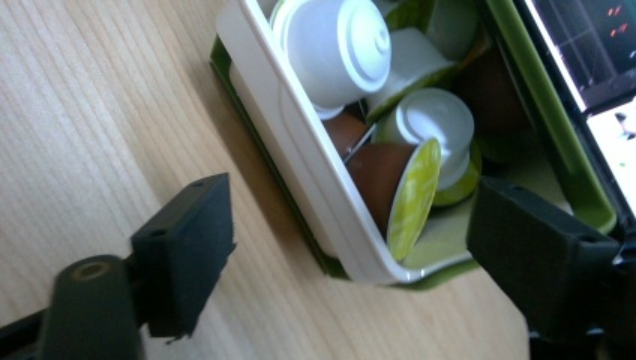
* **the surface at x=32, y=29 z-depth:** 11.6 centimetres
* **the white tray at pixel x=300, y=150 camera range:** 12.7 centimetres
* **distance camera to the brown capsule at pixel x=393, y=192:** 12.0 centimetres
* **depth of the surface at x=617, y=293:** 6.3 centimetres
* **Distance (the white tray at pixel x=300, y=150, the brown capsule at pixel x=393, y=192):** 3.9 centimetres
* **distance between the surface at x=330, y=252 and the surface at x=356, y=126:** 6.6 centimetres
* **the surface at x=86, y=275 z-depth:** 6.1 centimetres
